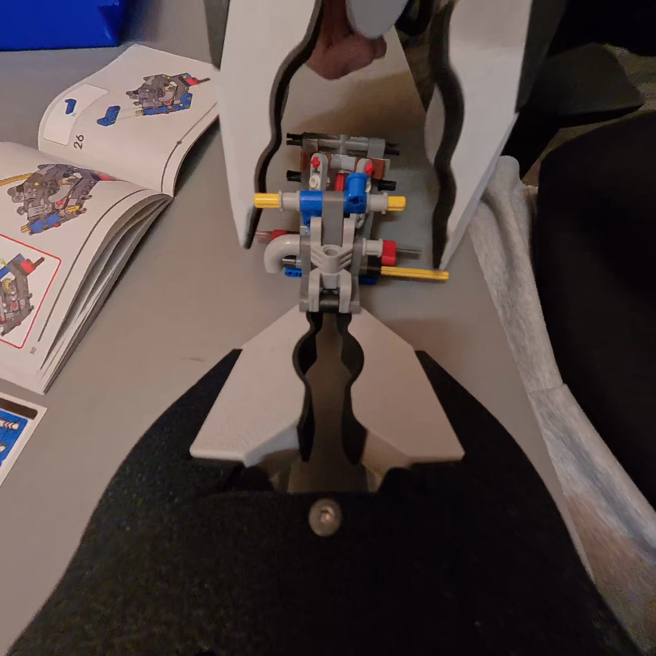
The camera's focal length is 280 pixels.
the blue bin at (56, 21) or the open instruction booklet at (89, 199) in front:
the open instruction booklet
the small grey lego model at (331, 227) range from camera:
10.3 cm
the spot at pixel (19, 313) or the spot at pixel (572, 322) farther away:
the spot at pixel (572, 322)
the spot at pixel (36, 591) distance to camera:
11.9 cm
range to the spot at pixel (618, 478):
17.5 cm
the spot at pixel (94, 146) distance from viewpoint:
18.5 cm
range to the spot at pixel (143, 142):
18.5 cm
